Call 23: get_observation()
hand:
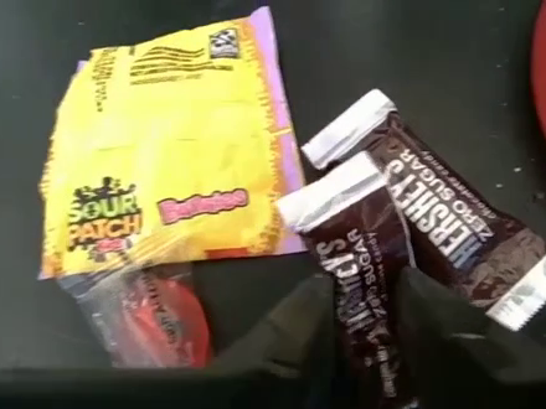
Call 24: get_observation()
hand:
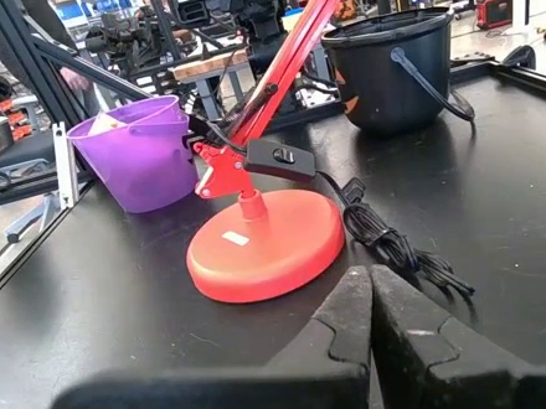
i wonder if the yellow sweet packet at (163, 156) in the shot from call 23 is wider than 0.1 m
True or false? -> False.
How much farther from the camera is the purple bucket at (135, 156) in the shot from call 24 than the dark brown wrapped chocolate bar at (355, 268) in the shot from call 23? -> 0.382 m.
